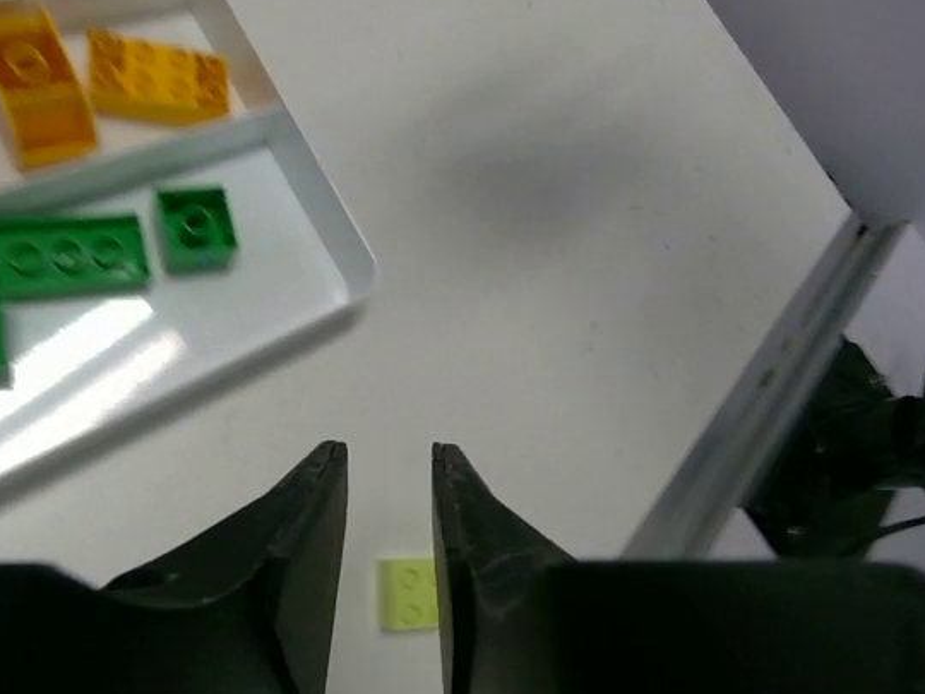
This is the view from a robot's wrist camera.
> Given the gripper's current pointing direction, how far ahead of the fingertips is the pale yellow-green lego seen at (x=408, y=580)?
About 4.7cm.
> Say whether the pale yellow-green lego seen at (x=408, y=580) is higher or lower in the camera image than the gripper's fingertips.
Lower.
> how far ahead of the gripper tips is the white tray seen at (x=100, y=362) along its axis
About 10.9cm.
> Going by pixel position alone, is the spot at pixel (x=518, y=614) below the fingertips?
Yes.
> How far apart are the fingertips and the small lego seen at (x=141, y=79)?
About 25.4cm.
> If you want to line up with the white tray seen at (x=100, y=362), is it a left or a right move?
Left.
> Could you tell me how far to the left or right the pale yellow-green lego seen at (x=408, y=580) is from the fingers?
Right 0.3cm.
